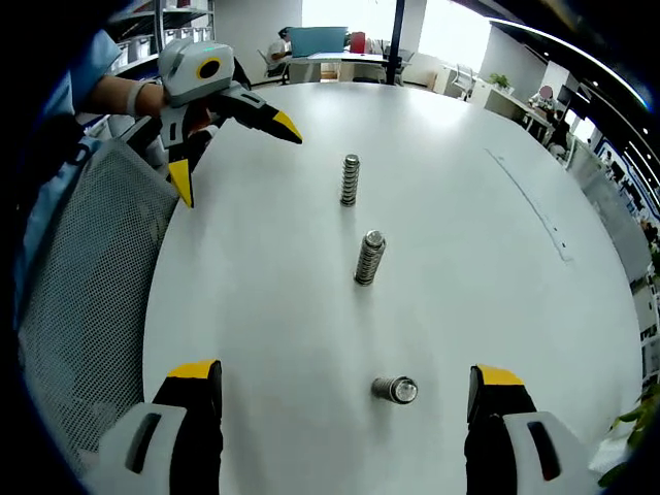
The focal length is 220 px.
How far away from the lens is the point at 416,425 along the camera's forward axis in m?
0.125

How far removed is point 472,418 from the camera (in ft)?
0.197

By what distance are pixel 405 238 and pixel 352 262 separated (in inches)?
2.47

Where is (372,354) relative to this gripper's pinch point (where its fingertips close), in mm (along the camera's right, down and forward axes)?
(22, 8, 30)

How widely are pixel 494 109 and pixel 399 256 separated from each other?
12.094ft

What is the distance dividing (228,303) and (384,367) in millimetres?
138

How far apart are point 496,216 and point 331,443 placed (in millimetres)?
325

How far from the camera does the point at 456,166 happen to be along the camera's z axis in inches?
11.70

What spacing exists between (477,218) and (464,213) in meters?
0.022

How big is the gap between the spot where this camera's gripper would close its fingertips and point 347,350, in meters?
0.032

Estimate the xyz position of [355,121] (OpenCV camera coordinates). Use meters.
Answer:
(0.031, -0.271, 0.357)

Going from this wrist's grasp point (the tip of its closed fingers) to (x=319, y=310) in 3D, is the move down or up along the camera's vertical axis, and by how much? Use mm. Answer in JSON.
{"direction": "up", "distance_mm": 23}

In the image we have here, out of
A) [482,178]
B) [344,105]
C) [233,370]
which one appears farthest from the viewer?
[344,105]

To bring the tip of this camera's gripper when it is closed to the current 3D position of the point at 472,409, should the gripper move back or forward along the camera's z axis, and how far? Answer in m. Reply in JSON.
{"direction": "back", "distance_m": 0.060}

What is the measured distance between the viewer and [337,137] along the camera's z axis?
1.035ft

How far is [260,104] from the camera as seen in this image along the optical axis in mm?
194

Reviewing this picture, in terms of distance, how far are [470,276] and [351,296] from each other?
12.5cm

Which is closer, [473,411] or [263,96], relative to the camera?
[473,411]

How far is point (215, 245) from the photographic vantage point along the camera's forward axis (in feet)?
0.654

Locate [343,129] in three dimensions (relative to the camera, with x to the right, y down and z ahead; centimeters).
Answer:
(0.9, -23.4, 33.4)

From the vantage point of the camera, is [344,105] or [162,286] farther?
[344,105]

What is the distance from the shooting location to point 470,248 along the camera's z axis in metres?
0.212

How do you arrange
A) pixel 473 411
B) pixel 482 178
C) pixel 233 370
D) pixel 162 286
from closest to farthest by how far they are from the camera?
pixel 473 411, pixel 233 370, pixel 162 286, pixel 482 178

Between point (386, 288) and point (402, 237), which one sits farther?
point (402, 237)

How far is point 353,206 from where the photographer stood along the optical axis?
0.232 m

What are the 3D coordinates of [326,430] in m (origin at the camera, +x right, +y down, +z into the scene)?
(-0.009, 0.121, 0.124)

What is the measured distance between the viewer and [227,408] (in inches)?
4.91
